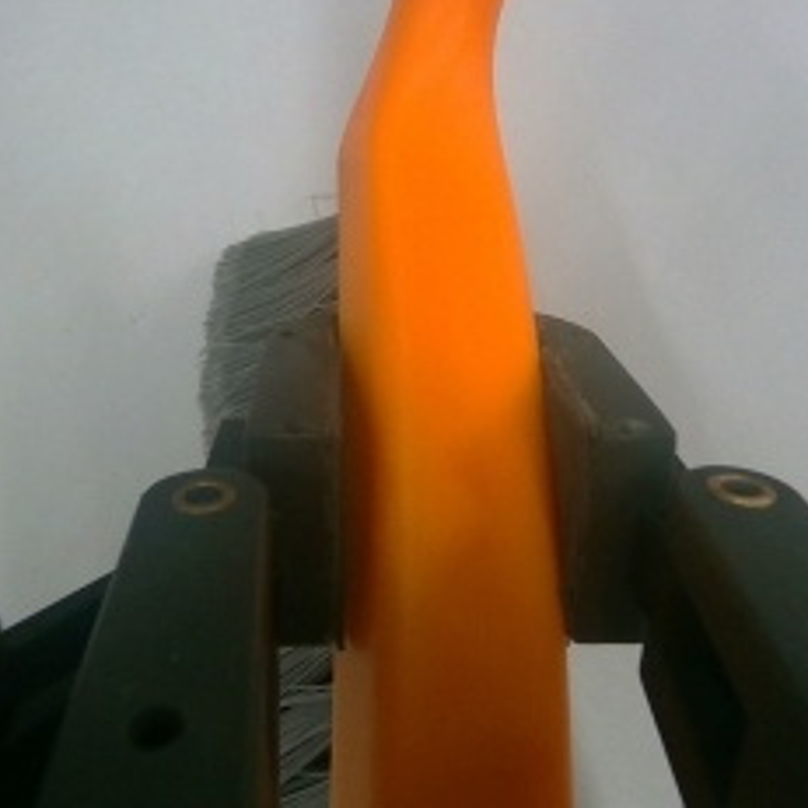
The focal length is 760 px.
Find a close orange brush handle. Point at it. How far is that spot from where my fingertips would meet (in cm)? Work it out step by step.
Where the fingertips would meet: at (429, 432), depth ≈ 11.2 cm
Close orange brush handle: at (449, 666), depth ≈ 7.6 cm
Forward = object depth − fingertip depth = 7.6 − 11.2 = -3.6 cm
Right of the fingertips ≈ -0.1 cm
Down from the fingertips ≈ 2.1 cm
Distance = √(forward² + right² + down²) = √((-3.6)² + (-0.1)² + 2.1²) = 4.2 cm
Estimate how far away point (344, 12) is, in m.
0.186
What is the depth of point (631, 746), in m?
0.126
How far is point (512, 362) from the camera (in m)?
0.088
